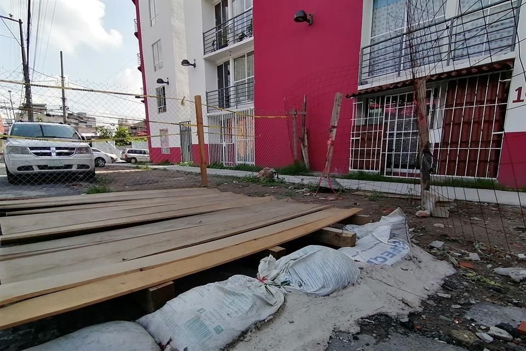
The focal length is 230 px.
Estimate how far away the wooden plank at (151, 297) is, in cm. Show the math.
Edge pixels: (134, 298), (174, 283)
Actual size: about 21.6 cm
Size in pixels = sqrt((174 - 134)^2 + (298 - 283)^2) = 43 px
Depth = focal length * actual size / size in pixels = 230 * 21.6 / 43 = 115.5 cm
